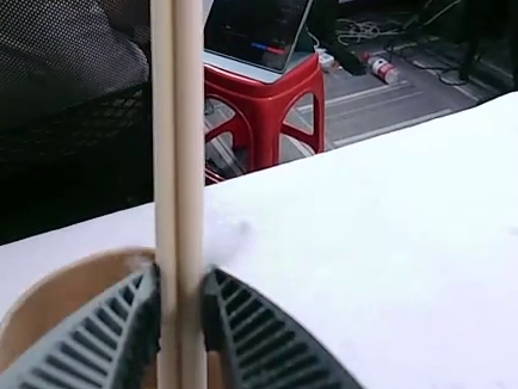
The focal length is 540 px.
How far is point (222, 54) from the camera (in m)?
1.330
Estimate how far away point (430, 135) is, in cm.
51.4
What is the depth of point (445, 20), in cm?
210.7
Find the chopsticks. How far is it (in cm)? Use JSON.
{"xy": [176, 70], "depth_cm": 13.1}
